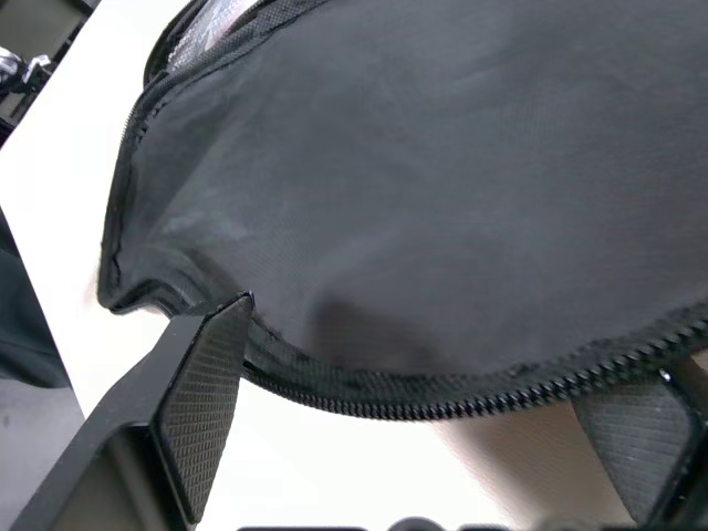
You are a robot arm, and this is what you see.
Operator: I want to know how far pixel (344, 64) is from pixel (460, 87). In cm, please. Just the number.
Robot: 5.0
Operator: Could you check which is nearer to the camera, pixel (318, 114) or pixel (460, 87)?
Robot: pixel (460, 87)
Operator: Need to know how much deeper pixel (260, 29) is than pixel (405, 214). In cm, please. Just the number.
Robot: 7.3
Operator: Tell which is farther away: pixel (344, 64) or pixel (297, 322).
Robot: pixel (344, 64)
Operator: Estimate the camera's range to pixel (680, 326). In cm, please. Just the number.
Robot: 7.1
